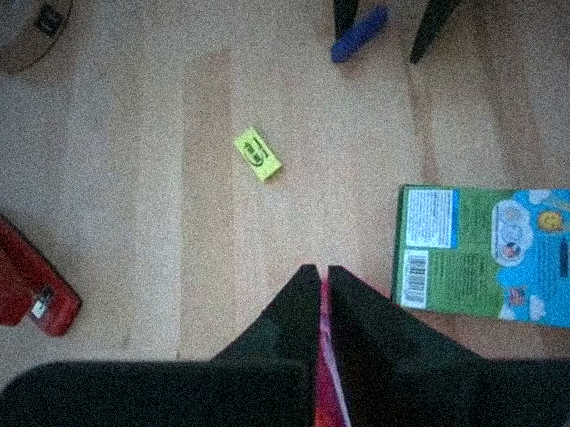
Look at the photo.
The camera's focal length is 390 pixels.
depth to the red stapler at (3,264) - 31.8 cm
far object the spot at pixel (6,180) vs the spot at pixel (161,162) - the spot at pixel (6,180)
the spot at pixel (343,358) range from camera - 8.6 cm
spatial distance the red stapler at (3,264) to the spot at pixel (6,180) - 13.5 cm
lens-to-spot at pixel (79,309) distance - 32.6 cm
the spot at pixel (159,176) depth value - 33.1 cm
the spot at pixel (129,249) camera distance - 32.4 cm
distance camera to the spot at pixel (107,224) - 34.0 cm
